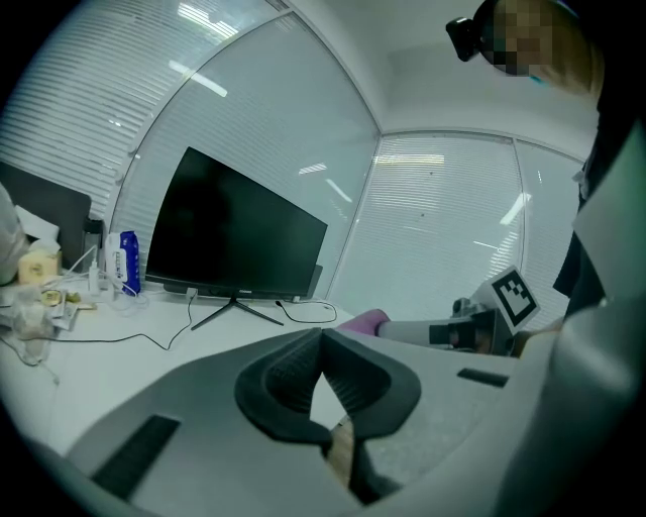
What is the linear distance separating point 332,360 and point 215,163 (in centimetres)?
51.0

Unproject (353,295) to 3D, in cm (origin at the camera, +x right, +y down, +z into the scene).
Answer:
(22.9, 27.8, 108.4)

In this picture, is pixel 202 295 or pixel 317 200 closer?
pixel 202 295

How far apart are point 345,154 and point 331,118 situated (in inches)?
10.04

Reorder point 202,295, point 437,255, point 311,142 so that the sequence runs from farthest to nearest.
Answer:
point 437,255, point 311,142, point 202,295

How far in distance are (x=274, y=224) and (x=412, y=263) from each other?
33.10 inches

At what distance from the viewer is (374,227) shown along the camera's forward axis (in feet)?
3.551

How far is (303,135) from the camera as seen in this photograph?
0.659 meters

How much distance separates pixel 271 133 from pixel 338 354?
798 mm

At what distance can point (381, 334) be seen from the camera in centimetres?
15.2

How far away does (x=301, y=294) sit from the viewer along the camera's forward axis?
27.59 inches

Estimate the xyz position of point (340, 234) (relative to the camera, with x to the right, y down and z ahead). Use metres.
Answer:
(0.133, -0.167, 1.101)

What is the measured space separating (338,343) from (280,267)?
0.527m

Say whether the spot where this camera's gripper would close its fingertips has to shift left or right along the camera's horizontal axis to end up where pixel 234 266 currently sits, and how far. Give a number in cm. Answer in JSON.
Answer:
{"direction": "left", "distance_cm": 28.8}

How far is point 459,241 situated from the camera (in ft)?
2.403

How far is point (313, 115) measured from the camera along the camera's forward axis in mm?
655

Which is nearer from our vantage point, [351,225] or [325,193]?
[325,193]

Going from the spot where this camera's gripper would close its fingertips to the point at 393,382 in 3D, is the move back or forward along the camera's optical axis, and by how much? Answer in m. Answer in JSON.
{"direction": "back", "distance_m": 0.063}

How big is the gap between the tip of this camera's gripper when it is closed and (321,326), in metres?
0.643

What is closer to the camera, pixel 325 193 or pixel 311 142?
pixel 311 142

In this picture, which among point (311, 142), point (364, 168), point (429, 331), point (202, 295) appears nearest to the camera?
point (429, 331)

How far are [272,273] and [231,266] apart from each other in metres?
0.155

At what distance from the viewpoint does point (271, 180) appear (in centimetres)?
62.2

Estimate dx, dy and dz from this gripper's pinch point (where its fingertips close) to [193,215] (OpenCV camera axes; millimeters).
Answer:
(-352, -165, 218)

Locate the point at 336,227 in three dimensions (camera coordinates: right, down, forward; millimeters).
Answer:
(99, -209, 1050)

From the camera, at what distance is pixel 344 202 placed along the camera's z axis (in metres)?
1.040

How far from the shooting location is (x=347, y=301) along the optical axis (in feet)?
3.612
